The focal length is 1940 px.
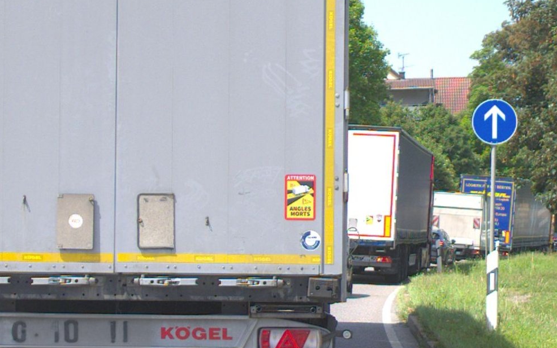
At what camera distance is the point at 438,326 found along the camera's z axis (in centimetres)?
2391

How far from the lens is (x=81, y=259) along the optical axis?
1056 cm

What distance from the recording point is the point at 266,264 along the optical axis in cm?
1049

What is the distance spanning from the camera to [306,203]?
1054cm

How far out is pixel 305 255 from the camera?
10521 millimetres

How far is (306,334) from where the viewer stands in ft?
35.0

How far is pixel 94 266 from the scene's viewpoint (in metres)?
10.6

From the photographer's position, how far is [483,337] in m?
20.1
